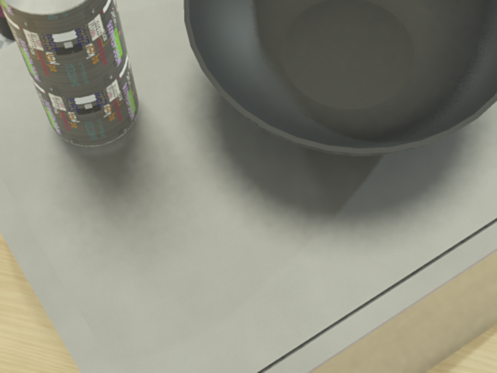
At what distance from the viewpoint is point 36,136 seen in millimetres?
529

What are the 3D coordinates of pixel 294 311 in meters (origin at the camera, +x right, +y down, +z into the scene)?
(0.024, 0.066, 0.482)

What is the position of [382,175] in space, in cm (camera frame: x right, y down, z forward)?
(7.6, -0.6, 51.6)

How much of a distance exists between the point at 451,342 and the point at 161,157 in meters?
0.308

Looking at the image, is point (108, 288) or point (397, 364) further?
point (397, 364)

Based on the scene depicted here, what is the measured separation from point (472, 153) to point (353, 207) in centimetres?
7.7

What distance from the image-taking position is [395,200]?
1.671 feet

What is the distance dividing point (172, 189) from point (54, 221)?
0.067 metres

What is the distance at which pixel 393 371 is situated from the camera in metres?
0.645

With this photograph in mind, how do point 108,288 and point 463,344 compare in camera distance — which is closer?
point 108,288

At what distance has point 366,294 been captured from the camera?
486 millimetres

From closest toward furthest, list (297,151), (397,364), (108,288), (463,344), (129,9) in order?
1. (108,288)
2. (297,151)
3. (129,9)
4. (397,364)
5. (463,344)

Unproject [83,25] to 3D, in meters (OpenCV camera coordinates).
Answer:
(-0.076, -0.075, 0.423)

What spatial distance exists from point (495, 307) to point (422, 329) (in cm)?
14.7

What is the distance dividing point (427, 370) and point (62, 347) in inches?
12.20

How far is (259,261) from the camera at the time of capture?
1.622ft

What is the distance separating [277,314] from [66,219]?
12.8 centimetres

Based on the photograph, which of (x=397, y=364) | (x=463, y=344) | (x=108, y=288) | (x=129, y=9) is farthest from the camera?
(x=463, y=344)

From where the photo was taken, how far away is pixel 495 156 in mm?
520

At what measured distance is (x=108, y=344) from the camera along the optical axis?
47.5 centimetres

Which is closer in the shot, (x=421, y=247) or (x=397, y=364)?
(x=421, y=247)

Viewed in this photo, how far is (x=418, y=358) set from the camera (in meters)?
0.669

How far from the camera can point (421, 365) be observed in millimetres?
713
